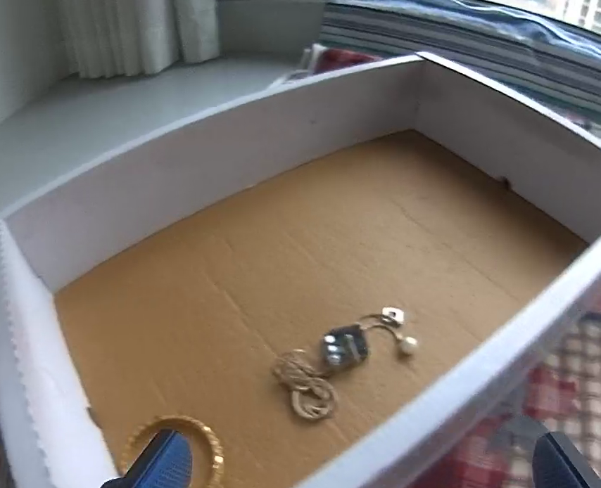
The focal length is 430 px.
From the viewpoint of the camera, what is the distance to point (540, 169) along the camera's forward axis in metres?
0.390

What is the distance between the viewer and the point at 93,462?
206 millimetres

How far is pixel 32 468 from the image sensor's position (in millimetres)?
145

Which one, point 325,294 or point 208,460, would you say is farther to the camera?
point 325,294

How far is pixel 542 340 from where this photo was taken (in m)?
0.215

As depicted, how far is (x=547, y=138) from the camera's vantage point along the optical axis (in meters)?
0.367

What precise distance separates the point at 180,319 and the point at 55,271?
0.136m

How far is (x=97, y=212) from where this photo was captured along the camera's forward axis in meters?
0.349

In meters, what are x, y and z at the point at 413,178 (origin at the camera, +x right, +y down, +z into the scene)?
(0.117, -0.071, 0.446)

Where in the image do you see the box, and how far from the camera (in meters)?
(504, 362), 0.173 meters

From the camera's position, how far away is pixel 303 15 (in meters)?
0.721

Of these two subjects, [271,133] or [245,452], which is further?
[271,133]

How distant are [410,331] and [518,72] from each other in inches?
20.68

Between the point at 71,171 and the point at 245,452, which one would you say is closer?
the point at 245,452

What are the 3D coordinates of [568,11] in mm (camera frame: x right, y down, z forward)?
(480, -475, 632)

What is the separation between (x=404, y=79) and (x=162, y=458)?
0.471m

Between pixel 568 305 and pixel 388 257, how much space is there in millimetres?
180

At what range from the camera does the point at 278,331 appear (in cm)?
31.1
